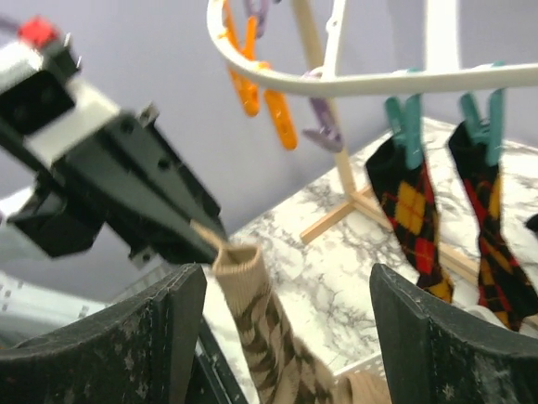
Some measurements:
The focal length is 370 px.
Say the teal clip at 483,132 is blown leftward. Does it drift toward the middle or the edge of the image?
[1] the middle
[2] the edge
[1] the middle

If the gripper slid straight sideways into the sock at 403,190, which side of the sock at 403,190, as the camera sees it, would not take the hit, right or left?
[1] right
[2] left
[1] right

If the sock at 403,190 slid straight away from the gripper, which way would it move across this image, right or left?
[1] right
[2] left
[1] right

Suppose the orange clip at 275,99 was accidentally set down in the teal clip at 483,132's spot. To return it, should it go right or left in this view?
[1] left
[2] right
[1] left

